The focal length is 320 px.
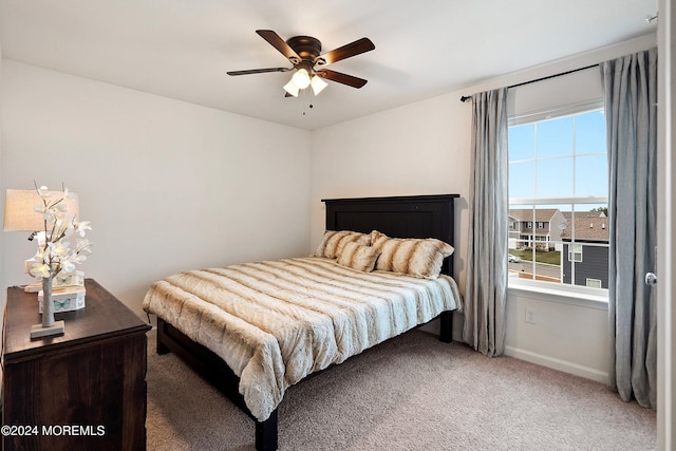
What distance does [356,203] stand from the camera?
3.96 metres

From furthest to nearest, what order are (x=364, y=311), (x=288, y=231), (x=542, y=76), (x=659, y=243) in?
(x=288, y=231) → (x=542, y=76) → (x=364, y=311) → (x=659, y=243)

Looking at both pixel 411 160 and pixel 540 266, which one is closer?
pixel 540 266

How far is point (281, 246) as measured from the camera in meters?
4.43

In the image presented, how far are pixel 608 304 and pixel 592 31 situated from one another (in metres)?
1.88

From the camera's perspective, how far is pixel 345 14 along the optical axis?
1947 millimetres

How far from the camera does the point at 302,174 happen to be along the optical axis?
466 cm

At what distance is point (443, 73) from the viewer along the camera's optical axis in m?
2.78

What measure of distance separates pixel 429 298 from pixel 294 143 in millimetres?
2930

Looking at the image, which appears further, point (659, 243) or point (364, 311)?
point (364, 311)

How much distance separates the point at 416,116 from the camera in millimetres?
3488

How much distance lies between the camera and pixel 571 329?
2.52 meters

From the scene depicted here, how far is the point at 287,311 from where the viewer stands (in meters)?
1.93

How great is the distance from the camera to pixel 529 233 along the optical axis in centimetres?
288

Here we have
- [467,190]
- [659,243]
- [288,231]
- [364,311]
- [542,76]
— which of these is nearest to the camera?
[659,243]

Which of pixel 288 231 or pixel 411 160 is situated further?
pixel 288 231

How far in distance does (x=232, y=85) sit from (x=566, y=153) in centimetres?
302

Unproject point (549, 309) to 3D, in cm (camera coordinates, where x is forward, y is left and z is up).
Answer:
(263, -175, -70)

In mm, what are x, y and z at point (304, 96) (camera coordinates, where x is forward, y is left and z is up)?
(3361, 351, 1358)

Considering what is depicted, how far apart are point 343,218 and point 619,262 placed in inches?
107

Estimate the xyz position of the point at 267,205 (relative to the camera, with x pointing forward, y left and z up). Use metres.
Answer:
(4.26, 0.94, 0.27)

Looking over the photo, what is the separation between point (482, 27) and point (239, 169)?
9.58ft

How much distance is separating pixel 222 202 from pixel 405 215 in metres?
2.15
